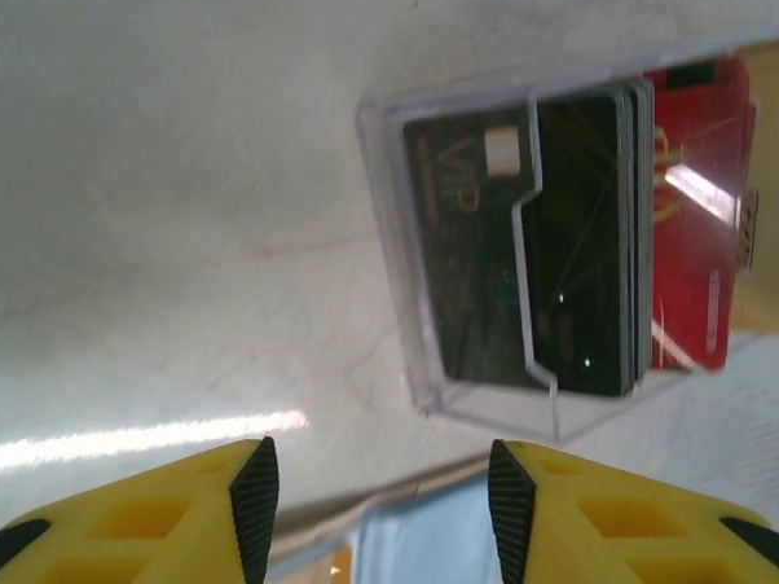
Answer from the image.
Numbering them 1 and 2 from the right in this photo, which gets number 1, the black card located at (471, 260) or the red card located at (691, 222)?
The red card.
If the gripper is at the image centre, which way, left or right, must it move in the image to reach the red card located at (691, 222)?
Right.
